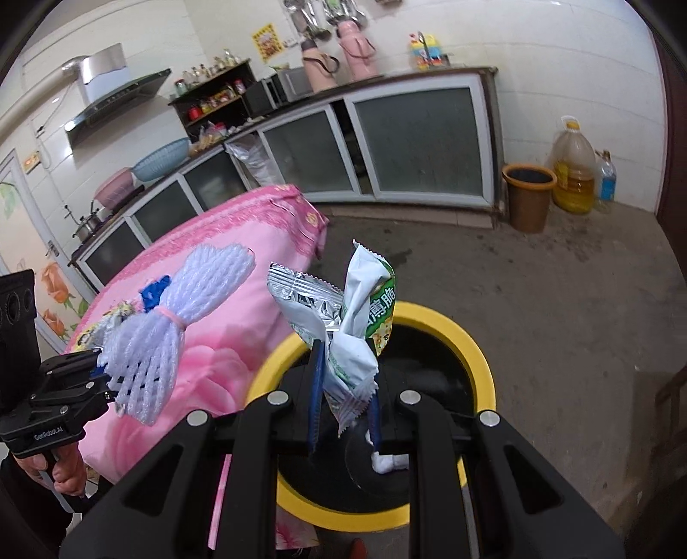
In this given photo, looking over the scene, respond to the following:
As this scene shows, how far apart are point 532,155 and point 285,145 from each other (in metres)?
1.505

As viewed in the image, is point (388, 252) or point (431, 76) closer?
point (431, 76)

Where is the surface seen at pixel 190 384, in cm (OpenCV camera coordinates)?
(-18.1, 12.4, 25.6)

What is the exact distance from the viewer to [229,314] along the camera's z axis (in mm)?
349

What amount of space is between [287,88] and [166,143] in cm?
127.3

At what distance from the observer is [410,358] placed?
0.333 m

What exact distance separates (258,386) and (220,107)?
2.468m

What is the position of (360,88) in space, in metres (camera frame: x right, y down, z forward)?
(0.071, -0.829, 0.928)

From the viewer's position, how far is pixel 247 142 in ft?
5.508

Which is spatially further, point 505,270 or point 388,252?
point 388,252

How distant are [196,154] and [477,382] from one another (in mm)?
2071

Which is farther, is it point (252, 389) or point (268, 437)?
point (252, 389)

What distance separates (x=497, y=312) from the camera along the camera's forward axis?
0.783 metres

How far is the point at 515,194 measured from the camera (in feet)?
3.036

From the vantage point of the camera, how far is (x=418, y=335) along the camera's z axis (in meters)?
0.310

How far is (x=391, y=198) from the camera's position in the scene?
4.213ft

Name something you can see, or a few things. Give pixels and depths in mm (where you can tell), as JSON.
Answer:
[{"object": "crumpled green-and-white snack wrapper", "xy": [352, 327], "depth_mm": 107}, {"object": "bin", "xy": [481, 357], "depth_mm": 232}, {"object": "white scrap", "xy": [389, 463]}]

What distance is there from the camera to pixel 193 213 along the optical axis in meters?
1.645
